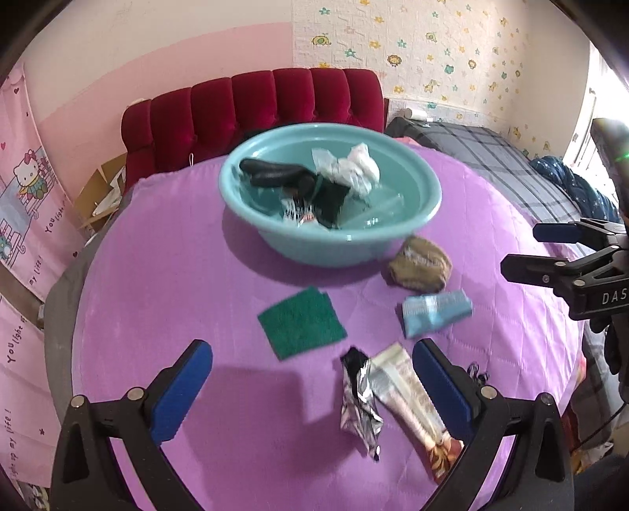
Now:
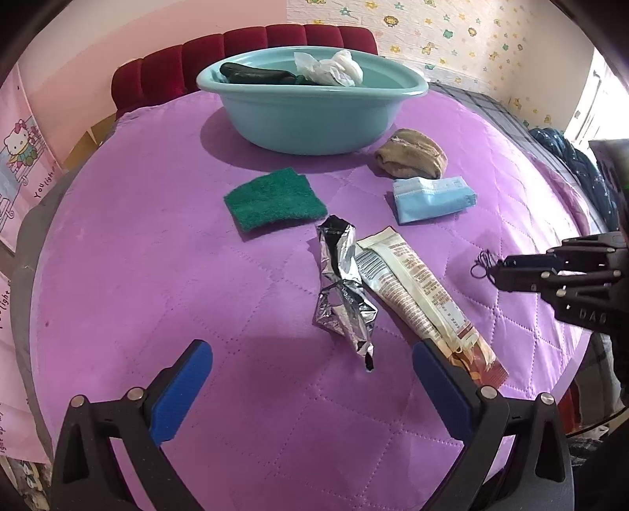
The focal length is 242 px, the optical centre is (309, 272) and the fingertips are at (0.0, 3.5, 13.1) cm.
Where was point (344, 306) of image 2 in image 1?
[360, 422]
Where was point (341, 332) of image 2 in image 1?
[357, 435]
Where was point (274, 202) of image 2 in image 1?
[304, 331]
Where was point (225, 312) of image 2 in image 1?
[267, 419]
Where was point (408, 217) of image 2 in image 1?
[414, 332]
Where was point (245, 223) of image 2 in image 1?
[282, 354]
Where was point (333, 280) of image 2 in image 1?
[352, 400]
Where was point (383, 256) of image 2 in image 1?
[391, 376]
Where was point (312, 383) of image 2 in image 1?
[336, 466]
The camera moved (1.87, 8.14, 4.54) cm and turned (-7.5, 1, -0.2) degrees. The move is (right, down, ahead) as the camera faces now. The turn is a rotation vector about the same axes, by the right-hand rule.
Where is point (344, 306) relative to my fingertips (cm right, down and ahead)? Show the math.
Match in image 1: (360, 422)
Lens distortion: too large to triangulate
Estimated depth ≈ 13.8 cm
Right of the camera = (x - centre x) * depth / focal length = (344 - 309) * 13.8 / 242 = 2.0 cm
Down from the camera = (y - centre y) * depth / focal length = (306 - 272) * 13.8 / 242 = 1.9 cm
Offset = (right, down, depth) - fingertips = (2.0, 1.9, 13.8) - (0.0, 3.5, 13.1) = (2.0, -1.6, 0.7) cm
Is that point where the fingertips would close? maybe
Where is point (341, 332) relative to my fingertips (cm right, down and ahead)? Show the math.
Match in image 1: (357, 435)
Lens distortion: too large to triangulate
Estimated depth ≈ 15.0 cm
Right of the camera ≈ 2.0 cm
Down from the camera ≈ 3.9 cm
Offset = (right, down, depth) - fingertips = (2.0, 3.9, 15.0) - (0.0, 3.5, 13.1) = (2.0, 0.4, 1.9) cm
Is that point where the fingertips would close? no
